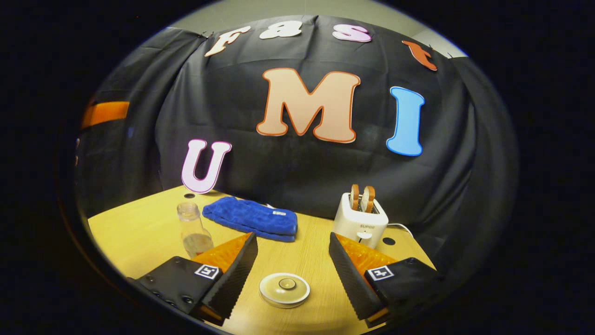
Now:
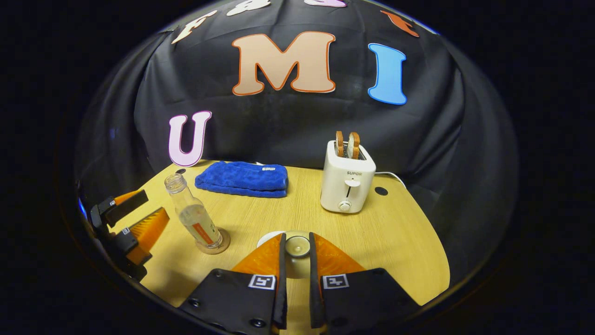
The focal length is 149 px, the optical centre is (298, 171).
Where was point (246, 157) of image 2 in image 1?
[258, 197]
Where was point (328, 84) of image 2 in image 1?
[349, 134]
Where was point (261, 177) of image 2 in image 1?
[270, 221]
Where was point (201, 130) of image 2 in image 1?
[218, 161]
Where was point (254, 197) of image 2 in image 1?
[261, 238]
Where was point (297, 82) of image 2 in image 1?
[320, 129]
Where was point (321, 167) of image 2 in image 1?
[333, 217]
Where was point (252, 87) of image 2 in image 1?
[276, 127]
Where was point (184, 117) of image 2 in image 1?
[203, 143]
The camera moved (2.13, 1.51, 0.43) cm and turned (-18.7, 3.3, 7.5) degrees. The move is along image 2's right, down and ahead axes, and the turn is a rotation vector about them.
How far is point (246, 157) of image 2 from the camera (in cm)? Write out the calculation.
In image 1: (258, 197)
Lens distortion: small
With the camera's turn undone = (258, 197) rotated by (18.7, -3.3, -7.5) degrees = (250, 154)
Parallax in x = 250 - 246 = 4 px, too small to triangulate
Depth ≈ 66.5 cm
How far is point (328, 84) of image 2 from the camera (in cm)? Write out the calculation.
In image 1: (349, 134)
Lens distortion: too large to triangulate
Depth ≈ 43.8 cm
